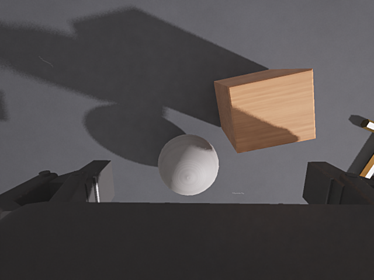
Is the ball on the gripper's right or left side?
left
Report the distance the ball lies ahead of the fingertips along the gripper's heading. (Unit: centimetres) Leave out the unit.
1.2
